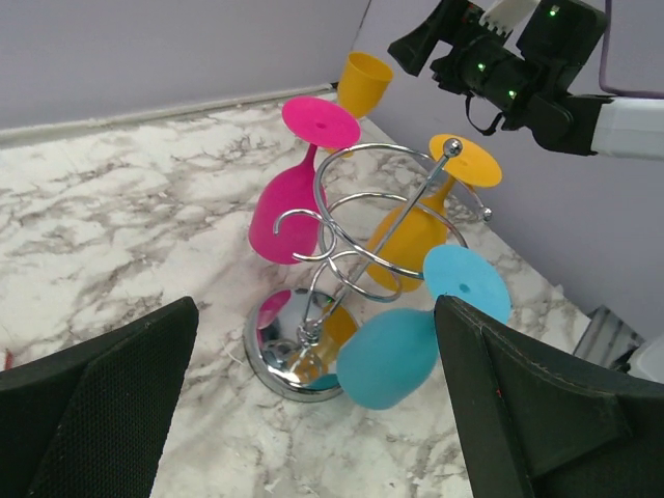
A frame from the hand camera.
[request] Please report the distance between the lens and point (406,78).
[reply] ~85.9cm
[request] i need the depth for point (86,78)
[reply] ~56.4cm
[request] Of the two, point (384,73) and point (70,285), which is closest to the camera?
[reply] point (70,285)
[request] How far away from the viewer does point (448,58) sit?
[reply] ~50.9cm
